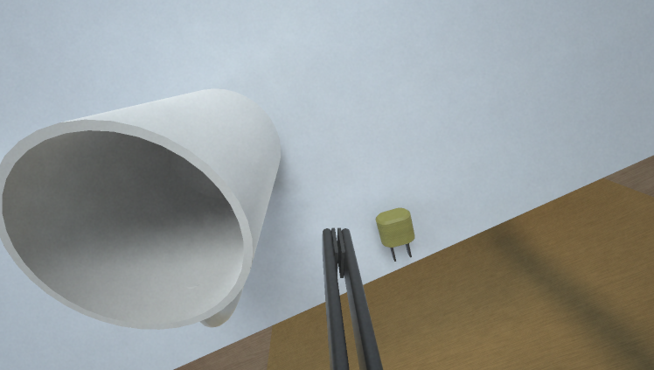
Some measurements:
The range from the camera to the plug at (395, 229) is 20 cm.
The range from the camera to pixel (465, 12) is 16 cm.
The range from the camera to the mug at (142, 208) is 14 cm.
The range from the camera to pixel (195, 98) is 12 cm.
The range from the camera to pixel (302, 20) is 15 cm.
